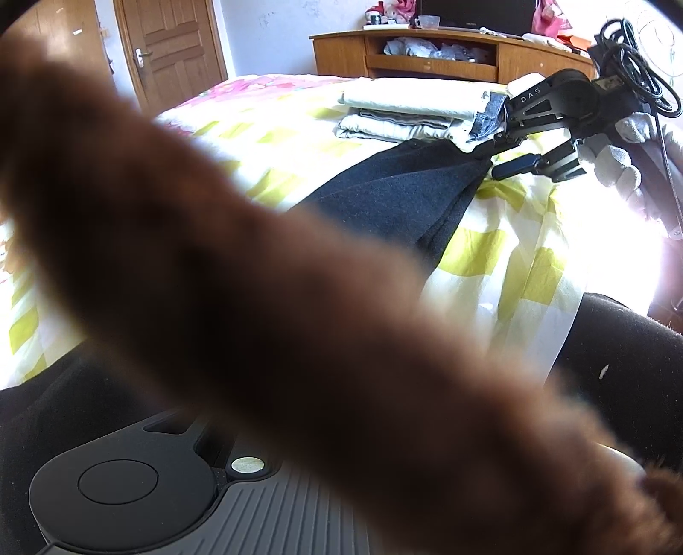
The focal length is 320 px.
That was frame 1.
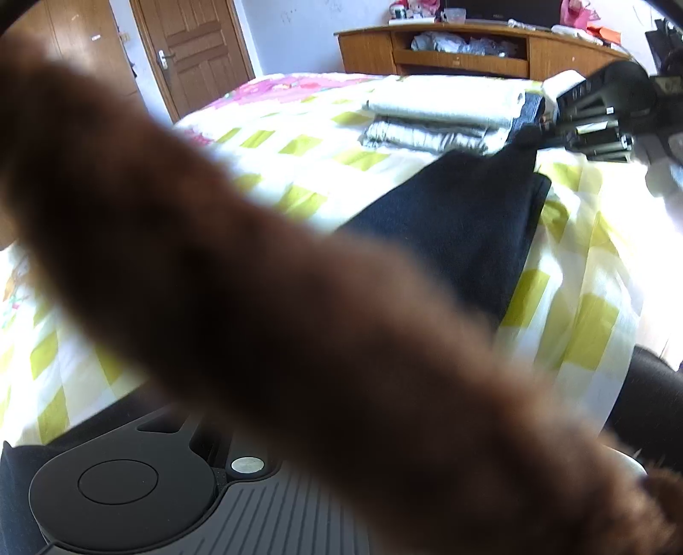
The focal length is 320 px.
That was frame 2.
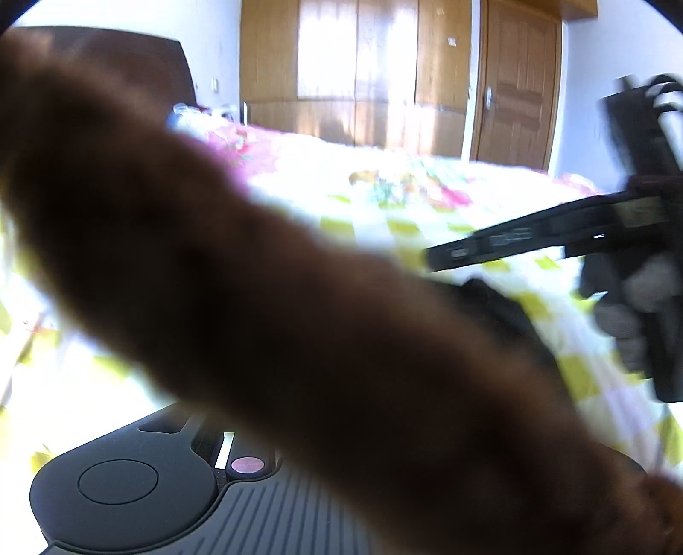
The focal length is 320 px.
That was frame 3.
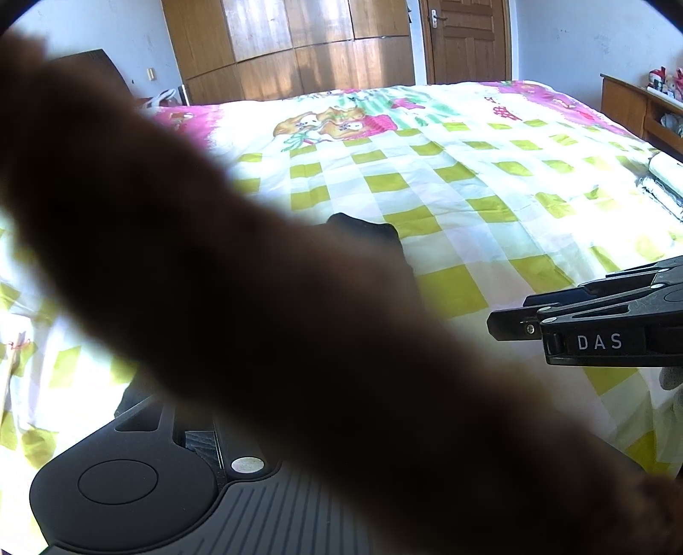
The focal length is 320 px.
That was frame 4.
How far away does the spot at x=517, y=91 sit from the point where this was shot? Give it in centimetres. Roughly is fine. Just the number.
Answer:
94
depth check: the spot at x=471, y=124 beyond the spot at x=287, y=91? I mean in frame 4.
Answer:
No
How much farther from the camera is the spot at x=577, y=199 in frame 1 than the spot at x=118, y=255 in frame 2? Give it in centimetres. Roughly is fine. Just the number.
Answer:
19
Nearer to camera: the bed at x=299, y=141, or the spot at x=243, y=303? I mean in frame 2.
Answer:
spot at x=243, y=303
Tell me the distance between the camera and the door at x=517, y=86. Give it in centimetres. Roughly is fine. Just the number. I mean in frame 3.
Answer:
224
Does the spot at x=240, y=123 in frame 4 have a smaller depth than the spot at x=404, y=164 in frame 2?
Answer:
No
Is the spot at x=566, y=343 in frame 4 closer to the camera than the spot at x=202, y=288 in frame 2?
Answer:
No
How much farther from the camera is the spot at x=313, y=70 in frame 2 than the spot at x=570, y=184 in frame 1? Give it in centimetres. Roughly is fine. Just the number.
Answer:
181
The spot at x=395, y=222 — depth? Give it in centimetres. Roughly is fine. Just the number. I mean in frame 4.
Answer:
36
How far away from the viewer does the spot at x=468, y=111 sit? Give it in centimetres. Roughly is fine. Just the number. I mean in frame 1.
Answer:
33
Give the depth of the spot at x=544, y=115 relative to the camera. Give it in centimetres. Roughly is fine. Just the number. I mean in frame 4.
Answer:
63
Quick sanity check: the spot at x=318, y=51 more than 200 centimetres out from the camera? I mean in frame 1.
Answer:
No
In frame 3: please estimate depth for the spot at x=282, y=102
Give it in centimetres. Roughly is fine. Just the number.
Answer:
201
